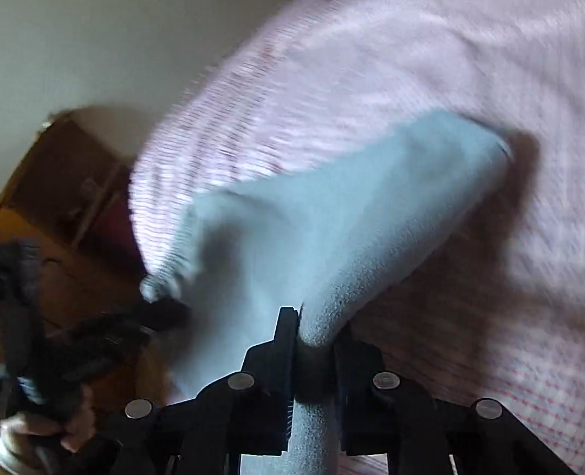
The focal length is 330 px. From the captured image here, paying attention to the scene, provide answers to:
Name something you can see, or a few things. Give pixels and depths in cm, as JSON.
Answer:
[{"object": "grey pants", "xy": [314, 236], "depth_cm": 21.4}]

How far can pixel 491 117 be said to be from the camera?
165 mm

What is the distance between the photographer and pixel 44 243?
0.98 meters

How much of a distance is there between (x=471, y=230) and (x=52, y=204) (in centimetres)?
144.4

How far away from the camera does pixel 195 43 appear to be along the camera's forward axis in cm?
147.8

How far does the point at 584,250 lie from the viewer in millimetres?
103

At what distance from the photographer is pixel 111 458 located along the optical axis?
2.15 inches

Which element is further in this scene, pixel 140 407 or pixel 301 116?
pixel 301 116

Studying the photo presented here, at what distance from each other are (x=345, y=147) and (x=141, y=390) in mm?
1201

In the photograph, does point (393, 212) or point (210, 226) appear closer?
point (393, 212)

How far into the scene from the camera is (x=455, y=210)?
12.8cm

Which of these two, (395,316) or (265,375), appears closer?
(265,375)

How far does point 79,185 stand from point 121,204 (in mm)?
227

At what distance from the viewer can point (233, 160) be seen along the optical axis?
35.7 cm

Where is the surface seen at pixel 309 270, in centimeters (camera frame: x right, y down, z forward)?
(1.0, 2.0, 20.4)

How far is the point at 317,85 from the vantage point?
0.33m

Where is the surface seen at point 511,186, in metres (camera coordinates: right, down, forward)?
(0.110, -0.025, 0.141)

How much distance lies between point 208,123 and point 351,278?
397 millimetres
